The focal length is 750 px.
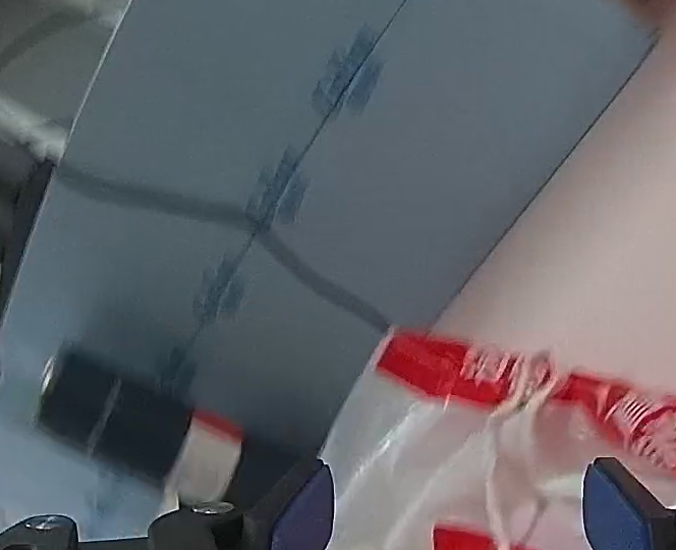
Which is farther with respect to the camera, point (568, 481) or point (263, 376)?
point (263, 376)

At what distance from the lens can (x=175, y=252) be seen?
50.6 cm

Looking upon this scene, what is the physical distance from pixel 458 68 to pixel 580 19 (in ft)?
0.255

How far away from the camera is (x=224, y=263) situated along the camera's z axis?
1.666ft

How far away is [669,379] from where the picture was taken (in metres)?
0.277

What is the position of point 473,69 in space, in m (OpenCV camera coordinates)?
(0.077, -0.121, 0.430)

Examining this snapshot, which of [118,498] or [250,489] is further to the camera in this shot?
[118,498]

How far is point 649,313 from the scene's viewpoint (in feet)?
1.015

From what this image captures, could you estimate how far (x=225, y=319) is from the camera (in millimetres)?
532

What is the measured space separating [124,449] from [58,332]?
11.3 cm

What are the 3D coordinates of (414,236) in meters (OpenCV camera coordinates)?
(0.049, -0.025, 0.490)

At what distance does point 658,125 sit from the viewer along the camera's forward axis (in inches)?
14.67

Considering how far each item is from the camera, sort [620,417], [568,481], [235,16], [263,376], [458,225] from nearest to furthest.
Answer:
1. [620,417]
2. [568,481]
3. [235,16]
4. [458,225]
5. [263,376]

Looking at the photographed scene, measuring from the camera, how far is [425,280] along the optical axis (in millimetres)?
509

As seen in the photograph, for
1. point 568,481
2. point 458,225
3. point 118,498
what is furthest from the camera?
point 118,498

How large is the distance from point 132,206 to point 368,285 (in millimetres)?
166

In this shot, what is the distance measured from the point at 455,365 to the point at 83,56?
405.1 centimetres

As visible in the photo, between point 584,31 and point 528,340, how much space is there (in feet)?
0.604

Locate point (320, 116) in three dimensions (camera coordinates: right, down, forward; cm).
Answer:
(-1.2, -9.5, 45.1)

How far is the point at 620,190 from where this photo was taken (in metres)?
0.380

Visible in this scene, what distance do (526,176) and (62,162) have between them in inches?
11.87

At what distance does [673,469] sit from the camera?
0.650 ft

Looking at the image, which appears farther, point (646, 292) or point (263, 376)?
point (263, 376)
